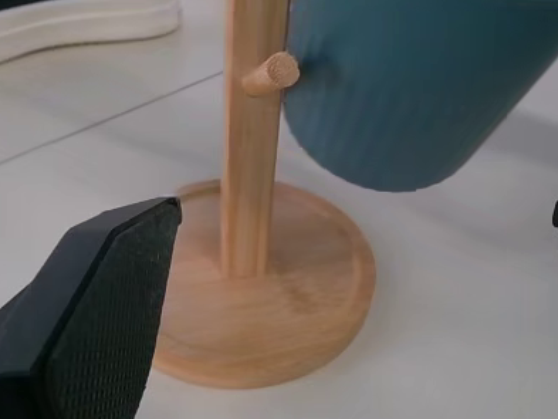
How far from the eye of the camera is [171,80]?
0.41m

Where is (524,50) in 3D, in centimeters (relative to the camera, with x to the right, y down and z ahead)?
(5.8, -3.7, 12.5)

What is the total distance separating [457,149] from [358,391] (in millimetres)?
109

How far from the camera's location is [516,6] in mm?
111

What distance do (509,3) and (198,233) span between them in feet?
0.65

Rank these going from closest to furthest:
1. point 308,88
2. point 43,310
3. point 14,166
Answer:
1. point 43,310
2. point 308,88
3. point 14,166

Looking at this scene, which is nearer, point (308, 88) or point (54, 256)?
point (54, 256)

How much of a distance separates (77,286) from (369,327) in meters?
0.20

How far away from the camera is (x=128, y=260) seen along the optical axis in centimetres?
8.0

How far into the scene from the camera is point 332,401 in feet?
0.73

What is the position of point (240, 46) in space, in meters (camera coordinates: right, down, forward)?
(-0.012, -0.053, 0.179)

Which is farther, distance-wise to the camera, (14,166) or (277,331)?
(14,166)

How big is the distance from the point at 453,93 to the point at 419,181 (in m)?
0.05

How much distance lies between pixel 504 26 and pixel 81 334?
10.3 centimetres

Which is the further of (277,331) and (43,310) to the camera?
(277,331)

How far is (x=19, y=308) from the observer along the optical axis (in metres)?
0.07

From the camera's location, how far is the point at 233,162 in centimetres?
21.6

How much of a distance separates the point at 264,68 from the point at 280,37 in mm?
15

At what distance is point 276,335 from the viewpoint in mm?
234

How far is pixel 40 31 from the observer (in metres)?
0.41

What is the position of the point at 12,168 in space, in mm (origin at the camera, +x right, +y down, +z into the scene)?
(-149, -24, 325)

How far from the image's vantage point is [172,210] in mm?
99

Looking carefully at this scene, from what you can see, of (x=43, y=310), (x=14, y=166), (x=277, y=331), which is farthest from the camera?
(x=14, y=166)
